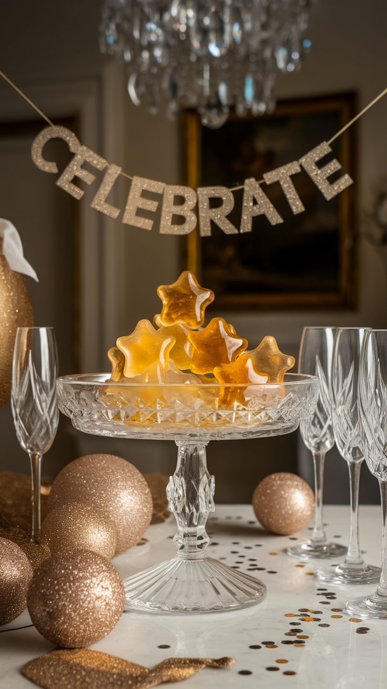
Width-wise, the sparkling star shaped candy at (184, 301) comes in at 4.8 cm.
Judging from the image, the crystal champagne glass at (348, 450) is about 23.4 cm long.
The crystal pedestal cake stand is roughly 19.6 cm across.
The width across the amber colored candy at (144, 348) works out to 5.1 cm.
